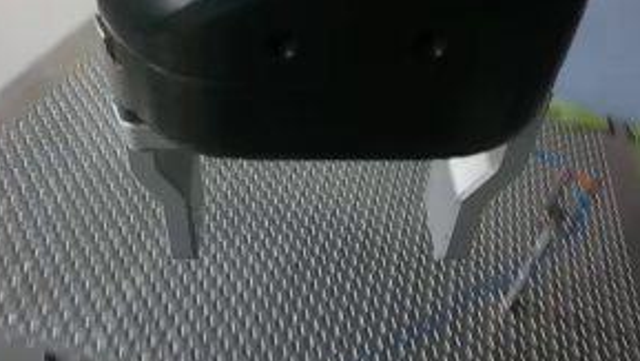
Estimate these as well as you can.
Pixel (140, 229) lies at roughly 666 millimeters from the camera.
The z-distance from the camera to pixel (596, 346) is 656 millimeters.
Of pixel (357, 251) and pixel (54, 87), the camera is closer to pixel (357, 251).
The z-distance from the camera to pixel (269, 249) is 678 millimeters.
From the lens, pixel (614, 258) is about 770 millimeters away.
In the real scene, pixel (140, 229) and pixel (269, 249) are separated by 131 millimeters, point to point.
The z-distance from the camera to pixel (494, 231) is 768 millimeters.
